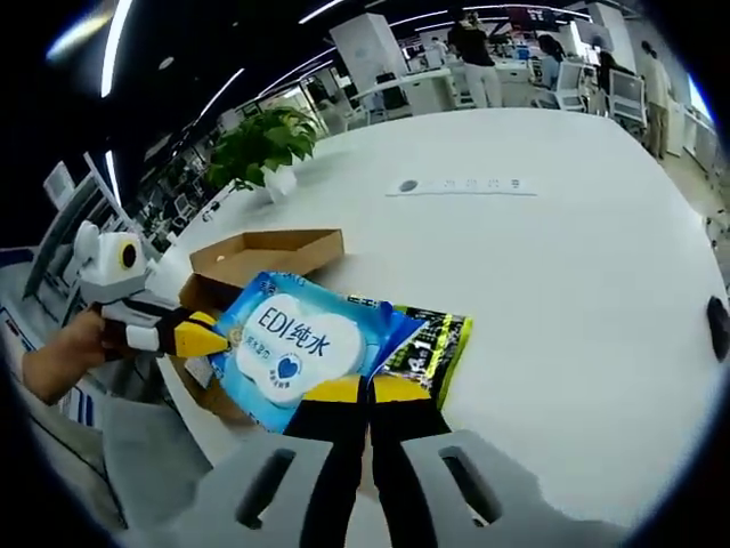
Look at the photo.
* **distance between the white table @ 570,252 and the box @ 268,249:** 21 inches
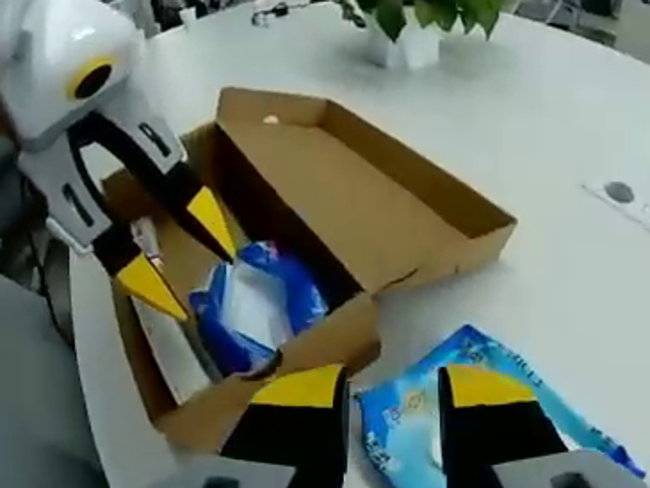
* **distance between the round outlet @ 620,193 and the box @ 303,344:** 15 inches
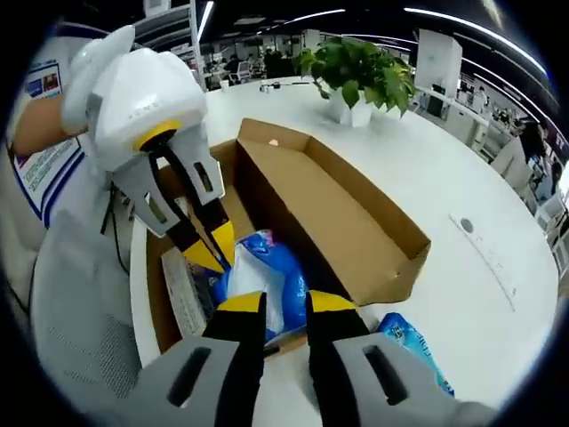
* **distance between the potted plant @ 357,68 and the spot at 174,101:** 19 inches
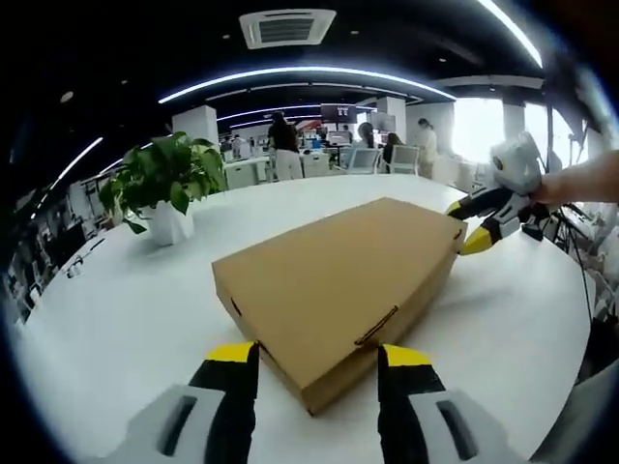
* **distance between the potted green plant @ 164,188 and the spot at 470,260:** 26 inches
